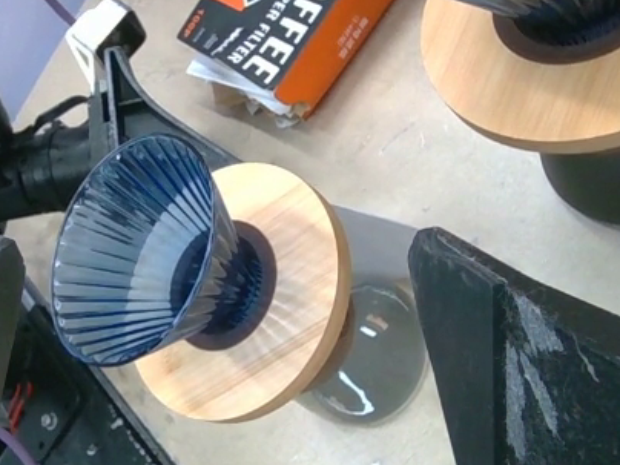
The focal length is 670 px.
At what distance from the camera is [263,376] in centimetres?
27.5

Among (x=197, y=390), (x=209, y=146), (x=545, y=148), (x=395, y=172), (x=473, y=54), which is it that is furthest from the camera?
(x=395, y=172)

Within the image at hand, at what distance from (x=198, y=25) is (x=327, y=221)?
295mm

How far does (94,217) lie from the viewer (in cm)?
28.4

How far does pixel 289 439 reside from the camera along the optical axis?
1.377 feet

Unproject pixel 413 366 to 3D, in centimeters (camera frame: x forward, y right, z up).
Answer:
(39.4, 5.7, -7.6)

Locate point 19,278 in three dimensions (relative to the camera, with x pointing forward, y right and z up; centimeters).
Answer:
(13.7, -6.3, -1.0)

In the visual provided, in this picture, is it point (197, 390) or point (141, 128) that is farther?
point (141, 128)

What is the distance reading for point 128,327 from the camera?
27.9 centimetres

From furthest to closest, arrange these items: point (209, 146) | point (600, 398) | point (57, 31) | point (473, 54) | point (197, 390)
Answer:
point (57, 31) → point (209, 146) → point (197, 390) → point (473, 54) → point (600, 398)

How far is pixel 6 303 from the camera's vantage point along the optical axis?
0.127 m

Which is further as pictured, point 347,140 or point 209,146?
point 347,140

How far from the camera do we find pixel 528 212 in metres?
0.390

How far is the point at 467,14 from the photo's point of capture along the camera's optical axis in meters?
0.277

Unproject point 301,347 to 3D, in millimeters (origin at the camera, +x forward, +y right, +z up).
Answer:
(270, -4, -46)

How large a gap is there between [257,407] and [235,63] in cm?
27.7

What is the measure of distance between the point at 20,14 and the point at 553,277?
0.619 m

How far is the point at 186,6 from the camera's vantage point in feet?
2.036

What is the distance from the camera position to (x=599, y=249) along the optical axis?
0.365 meters

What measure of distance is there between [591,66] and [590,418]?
0.193 meters

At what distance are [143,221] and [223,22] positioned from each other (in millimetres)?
257

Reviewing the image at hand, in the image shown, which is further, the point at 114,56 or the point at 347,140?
the point at 347,140

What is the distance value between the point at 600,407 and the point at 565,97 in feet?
0.621
